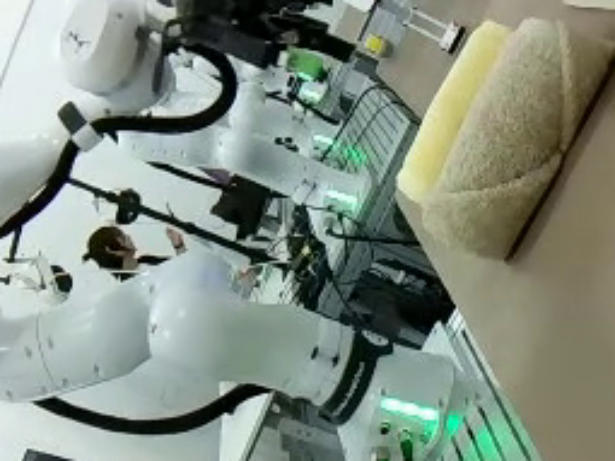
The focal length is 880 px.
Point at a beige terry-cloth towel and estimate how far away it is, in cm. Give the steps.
Pixel: (541, 88)
Endpoints: (460, 247), (568, 31)
Size in pixels = √((568 − 460)² + (247 − 31)²) = 241 px
True size ≈ 20.2 cm
Depth = focal length × true size ÷ size in pixels = 880 × 20.2 ÷ 241 = 73.8 cm
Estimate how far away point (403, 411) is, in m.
1.089
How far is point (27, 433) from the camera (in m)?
3.647
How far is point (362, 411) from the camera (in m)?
1.110
